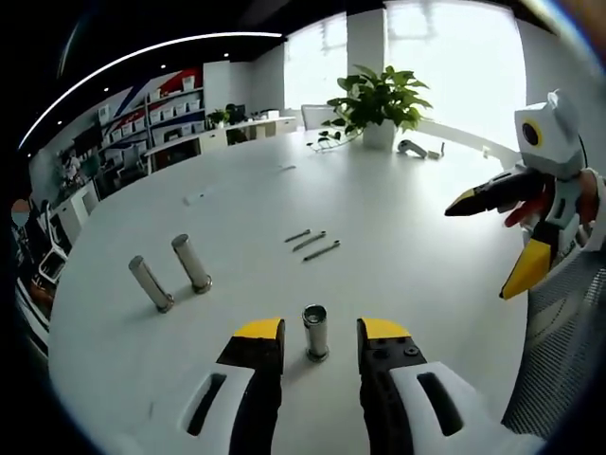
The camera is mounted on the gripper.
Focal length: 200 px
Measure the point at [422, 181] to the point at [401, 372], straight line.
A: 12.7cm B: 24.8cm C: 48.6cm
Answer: C
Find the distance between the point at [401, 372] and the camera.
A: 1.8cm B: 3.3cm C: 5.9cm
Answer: C
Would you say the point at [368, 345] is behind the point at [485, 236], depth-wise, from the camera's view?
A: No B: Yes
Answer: A
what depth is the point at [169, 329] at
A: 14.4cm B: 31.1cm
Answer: A
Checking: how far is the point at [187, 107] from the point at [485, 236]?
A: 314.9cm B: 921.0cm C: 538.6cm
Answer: C
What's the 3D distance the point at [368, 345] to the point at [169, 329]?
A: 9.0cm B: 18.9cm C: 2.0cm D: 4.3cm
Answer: B
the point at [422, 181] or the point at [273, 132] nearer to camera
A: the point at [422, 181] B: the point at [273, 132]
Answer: A
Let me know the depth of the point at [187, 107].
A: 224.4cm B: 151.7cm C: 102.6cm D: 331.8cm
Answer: D
